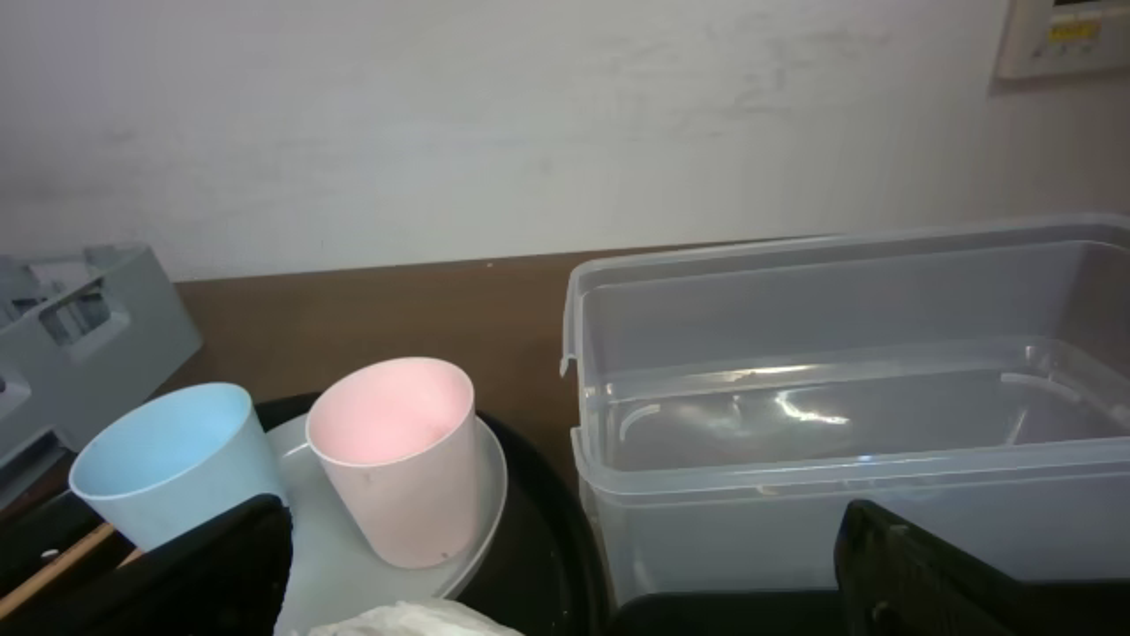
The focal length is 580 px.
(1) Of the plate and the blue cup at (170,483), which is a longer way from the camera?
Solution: The plate is deeper.
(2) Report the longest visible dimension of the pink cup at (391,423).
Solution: 10 centimetres end to end.
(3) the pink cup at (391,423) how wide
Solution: Something like 7 centimetres.
